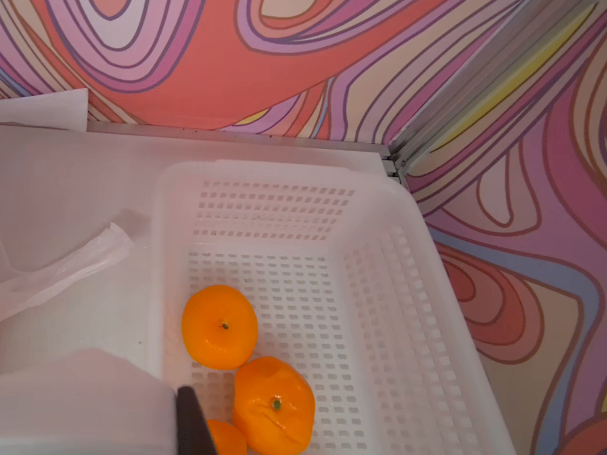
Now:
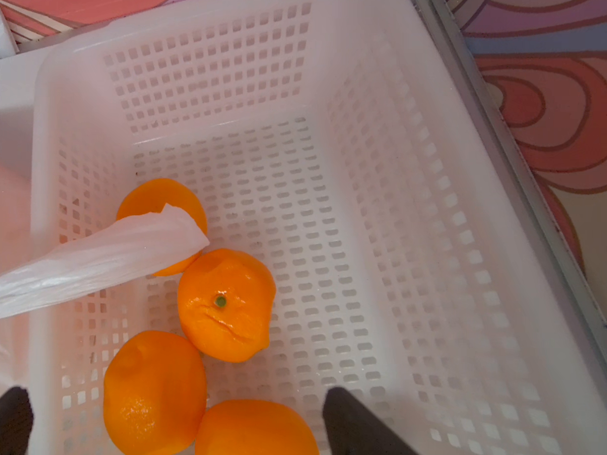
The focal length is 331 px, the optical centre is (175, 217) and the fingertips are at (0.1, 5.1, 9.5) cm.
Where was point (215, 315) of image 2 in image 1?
[272, 416]
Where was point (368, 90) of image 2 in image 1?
[384, 261]
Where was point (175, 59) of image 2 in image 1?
[252, 196]
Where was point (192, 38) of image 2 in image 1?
[271, 187]
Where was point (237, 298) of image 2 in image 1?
[290, 404]
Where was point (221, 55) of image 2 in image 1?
[285, 202]
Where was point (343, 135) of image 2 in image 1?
[356, 283]
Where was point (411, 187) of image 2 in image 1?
[413, 341]
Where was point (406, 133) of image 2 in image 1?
[412, 302]
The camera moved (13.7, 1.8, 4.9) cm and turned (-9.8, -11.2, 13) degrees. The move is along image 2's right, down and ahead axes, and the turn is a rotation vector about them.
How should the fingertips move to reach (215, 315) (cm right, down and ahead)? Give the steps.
Same point in image 1: (272, 416)
Lens distortion: small
With the camera's turn undone = (272, 416) rotated by (9.8, 11.2, -13) degrees = (374, 326)
Shift in x = 374 − 215 = 159 px
Pixels from centre = 374 − 175 = 199 px
Depth = (focal length × move right − pixels from centre × move ahead) ÷ shift = (331 × 13.7 − 199 × 4.9) ÷ 159 = (4534.7 − 975.1) ÷ 159 = 3559.6 ÷ 159 = 22.4 cm
Right of the camera ≈ 2.7 cm
Down from the camera ≈ 6.2 cm
From the fingertips = (right, down, depth) − fingertips = (2.7, 6.2, 22.4) − (0.1, 5.1, 9.5) = (2.6, 1.1, 12.9) cm
Is that point where the fingertips would close? no
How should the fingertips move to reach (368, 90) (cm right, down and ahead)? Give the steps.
Same point in image 1: (384, 261)
Lens distortion: small
With the camera's turn undone = (384, 261) rotated by (9.8, 11.2, -13) degrees = (488, 142)
Shift in x = 488 − 368 = 120 px
Pixels from centre = 488 − 175 = 313 px
Depth = (focal length × move right − pixels from centre × move ahead) ÷ shift = (331 × 13.7 − 313 × 4.9) ÷ 120 = (4534.7 − 1533.7) ÷ 120 = 3001 ÷ 120 = 25.0 cm
Right of the camera ≈ 14.6 cm
Down from the camera ≈ -9.0 cm
From the fingertips = (right, down, depth) − fingertips = (14.6, -9.0, 25.0) − (0.1, 5.1, 9.5) = (14.5, -14.1, 15.5) cm
Is that point where the fingertips would close? no
